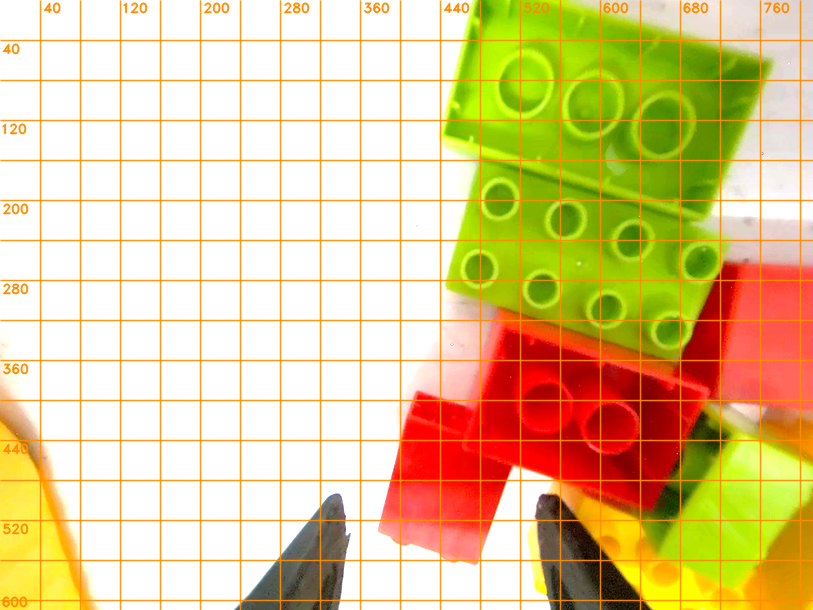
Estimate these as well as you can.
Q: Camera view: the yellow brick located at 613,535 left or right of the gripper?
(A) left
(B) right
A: B
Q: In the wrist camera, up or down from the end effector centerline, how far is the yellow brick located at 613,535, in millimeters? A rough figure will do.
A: down 2 millimetres
